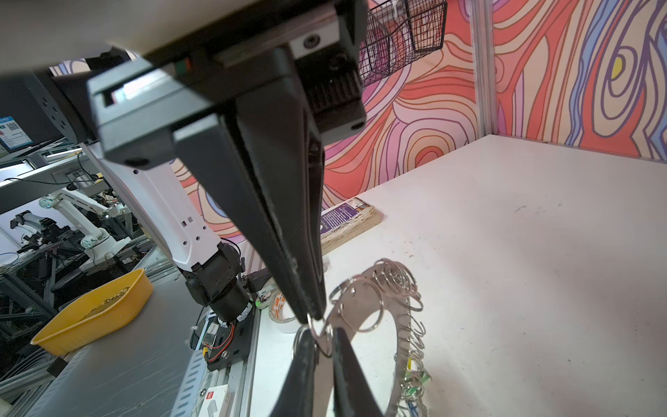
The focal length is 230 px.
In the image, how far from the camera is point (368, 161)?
2.307 ft

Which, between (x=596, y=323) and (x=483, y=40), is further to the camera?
(x=483, y=40)

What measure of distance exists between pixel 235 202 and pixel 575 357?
343mm

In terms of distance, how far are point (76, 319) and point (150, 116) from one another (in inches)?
33.51

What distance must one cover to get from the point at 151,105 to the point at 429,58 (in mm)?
723

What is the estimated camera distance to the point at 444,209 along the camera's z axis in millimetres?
487

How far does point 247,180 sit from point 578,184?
1.885 ft

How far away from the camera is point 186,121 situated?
84 mm

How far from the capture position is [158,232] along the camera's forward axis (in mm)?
348

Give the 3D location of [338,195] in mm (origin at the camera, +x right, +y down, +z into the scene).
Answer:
(50, -37, 728)

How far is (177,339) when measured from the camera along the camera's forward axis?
0.461 metres

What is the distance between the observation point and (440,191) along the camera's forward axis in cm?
54.0

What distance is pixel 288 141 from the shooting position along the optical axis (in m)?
0.085

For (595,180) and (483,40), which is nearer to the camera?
(595,180)

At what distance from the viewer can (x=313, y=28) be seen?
0.088 meters

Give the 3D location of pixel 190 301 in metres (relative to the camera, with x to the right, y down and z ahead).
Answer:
(-0.309, 0.206, 0.550)

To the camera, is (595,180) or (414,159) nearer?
(595,180)
